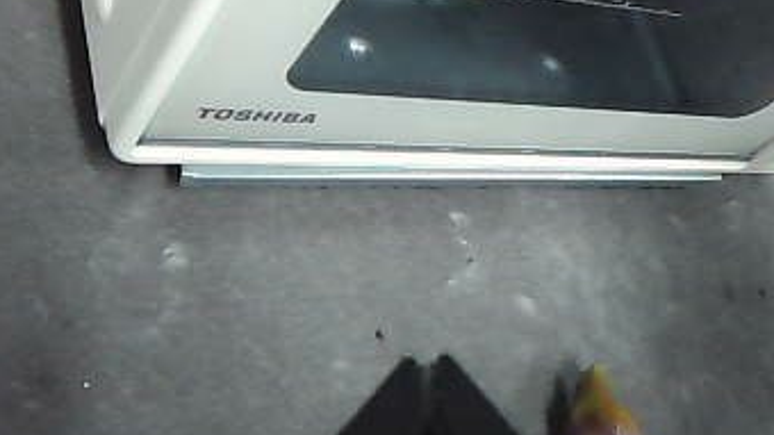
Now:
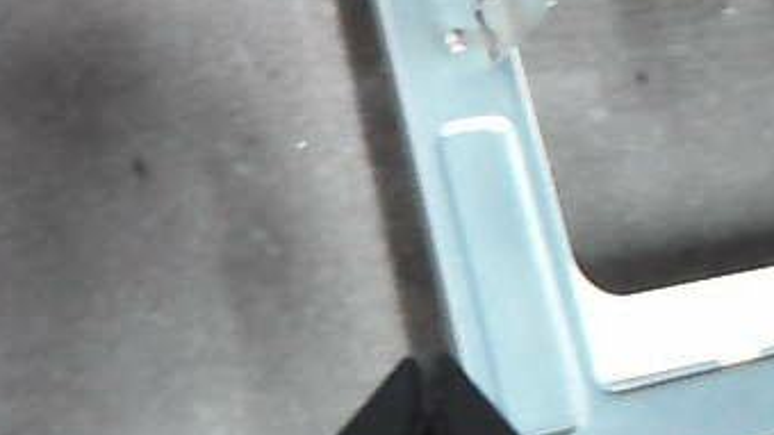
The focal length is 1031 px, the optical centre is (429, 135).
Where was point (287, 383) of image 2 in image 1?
out of view
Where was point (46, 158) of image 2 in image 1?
out of view
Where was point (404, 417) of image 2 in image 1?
on the gripper
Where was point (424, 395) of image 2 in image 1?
on the gripper
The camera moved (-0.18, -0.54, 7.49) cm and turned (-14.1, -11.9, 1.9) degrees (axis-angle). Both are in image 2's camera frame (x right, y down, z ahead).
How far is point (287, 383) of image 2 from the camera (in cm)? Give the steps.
Match in image 1: out of view, so can't triangulate
Depth by eye: about 24.9 cm
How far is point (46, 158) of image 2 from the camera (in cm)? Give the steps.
Match in image 1: out of view, so can't triangulate
Depth by eye: about 25.0 cm
